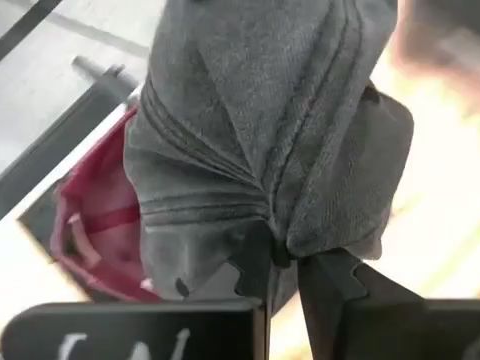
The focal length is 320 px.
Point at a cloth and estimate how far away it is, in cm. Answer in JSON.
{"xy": [269, 138], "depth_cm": 8.3}
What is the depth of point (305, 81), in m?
0.081
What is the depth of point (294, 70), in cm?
8.1
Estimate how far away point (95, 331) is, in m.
0.035
